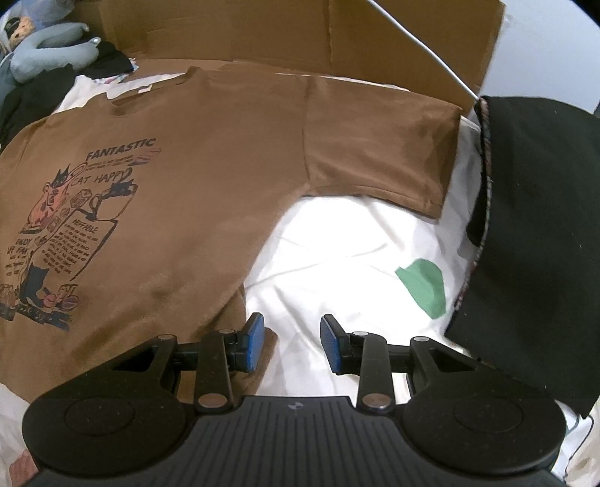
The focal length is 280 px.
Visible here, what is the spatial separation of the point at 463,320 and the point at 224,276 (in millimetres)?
183

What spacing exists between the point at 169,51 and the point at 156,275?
61.1 centimetres

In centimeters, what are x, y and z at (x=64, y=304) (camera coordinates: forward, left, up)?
(18.8, 21.4, -5.0)

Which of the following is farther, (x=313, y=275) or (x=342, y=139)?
(x=342, y=139)

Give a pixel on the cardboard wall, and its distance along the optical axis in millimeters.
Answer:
[262, 29], 374 millimeters

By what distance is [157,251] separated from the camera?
218mm

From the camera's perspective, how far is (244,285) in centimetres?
20.6

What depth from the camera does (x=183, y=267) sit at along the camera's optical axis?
21.1cm

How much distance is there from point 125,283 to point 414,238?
25.2cm

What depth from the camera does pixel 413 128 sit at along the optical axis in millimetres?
278

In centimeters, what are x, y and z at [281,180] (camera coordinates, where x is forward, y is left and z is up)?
(25.2, 1.2, 6.6)

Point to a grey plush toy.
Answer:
(49, 56)

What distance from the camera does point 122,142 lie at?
295 millimetres

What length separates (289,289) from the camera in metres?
0.204

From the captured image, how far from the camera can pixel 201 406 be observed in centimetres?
5.2

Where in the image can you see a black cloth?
(532,224)

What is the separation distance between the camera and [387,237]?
22.5cm

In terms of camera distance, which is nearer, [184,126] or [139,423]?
[139,423]

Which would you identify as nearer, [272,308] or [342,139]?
[272,308]

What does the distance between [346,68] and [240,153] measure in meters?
0.257

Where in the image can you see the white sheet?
[337, 244]
